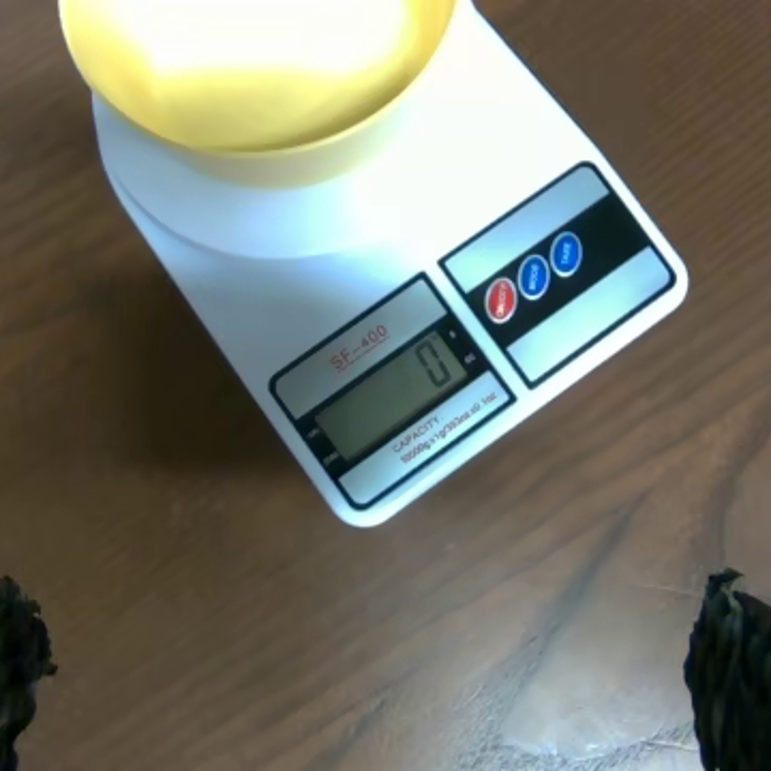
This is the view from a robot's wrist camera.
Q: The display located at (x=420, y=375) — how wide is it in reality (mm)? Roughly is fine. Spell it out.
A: nineteen millimetres
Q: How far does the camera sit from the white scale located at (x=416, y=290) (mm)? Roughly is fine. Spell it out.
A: two hundred forty-two millimetres
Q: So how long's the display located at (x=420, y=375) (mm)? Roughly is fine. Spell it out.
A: fifty-two millimetres
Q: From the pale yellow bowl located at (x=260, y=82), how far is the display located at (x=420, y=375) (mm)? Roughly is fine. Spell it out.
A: one hundred fifteen millimetres
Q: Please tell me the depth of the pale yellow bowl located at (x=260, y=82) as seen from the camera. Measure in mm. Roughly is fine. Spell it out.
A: two hundred thirty-eight millimetres
